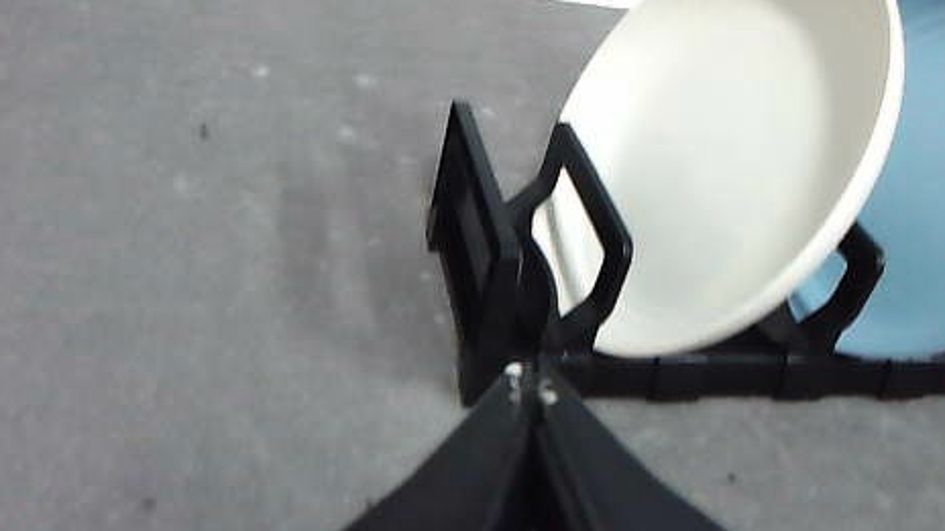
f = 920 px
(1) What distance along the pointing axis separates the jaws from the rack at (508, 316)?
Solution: around 0.207 meters
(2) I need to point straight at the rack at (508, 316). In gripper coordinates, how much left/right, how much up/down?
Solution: left: 0.009 meters; down: 0.092 meters
